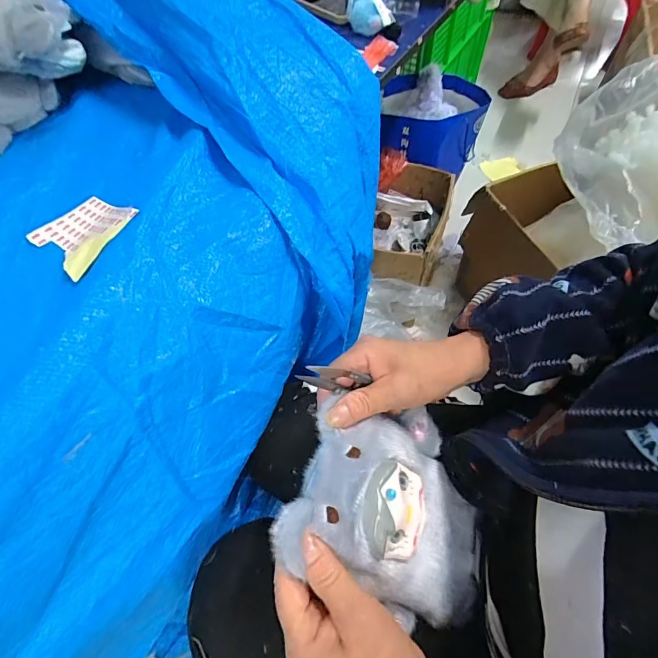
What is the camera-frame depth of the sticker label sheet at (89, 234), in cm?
36.5
